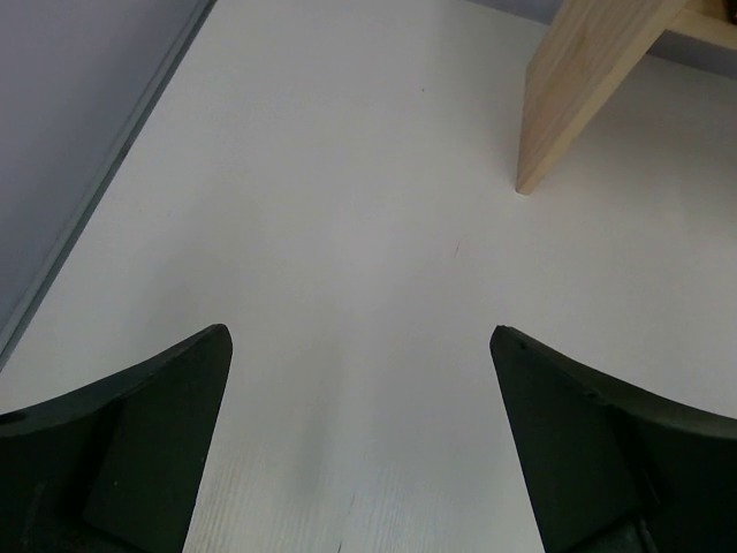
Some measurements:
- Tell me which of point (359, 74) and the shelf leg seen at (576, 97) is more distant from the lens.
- point (359, 74)
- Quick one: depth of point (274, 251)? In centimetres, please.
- approx. 41.2 cm
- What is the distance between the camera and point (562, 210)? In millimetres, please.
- approx. 480 mm
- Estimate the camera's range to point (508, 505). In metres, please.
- approx. 0.352 m
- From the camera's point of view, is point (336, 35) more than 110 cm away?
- no
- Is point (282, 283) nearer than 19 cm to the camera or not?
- no
